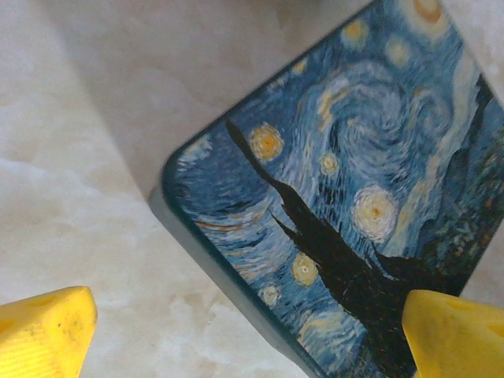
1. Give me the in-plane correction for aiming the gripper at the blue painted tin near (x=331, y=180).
Right by 3.2 centimeters; up by 2.3 centimeters
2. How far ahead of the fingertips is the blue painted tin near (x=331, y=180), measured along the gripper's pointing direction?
Approximately 4.0 centimeters
